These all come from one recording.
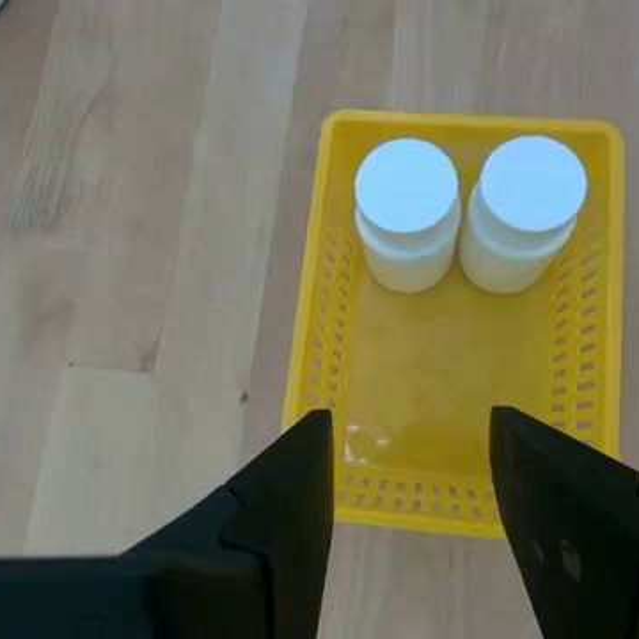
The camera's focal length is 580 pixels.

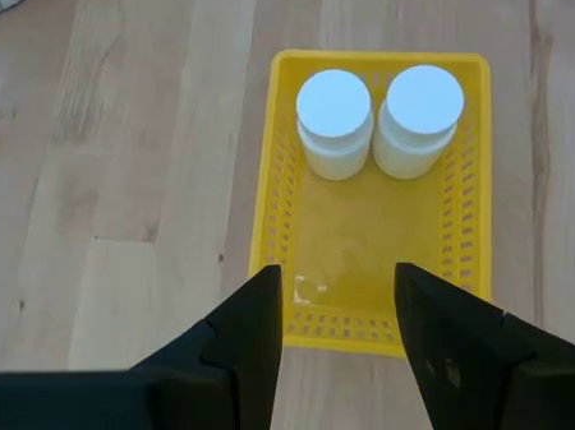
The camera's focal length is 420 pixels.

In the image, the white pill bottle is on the right.
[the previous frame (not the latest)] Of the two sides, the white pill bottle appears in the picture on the right.
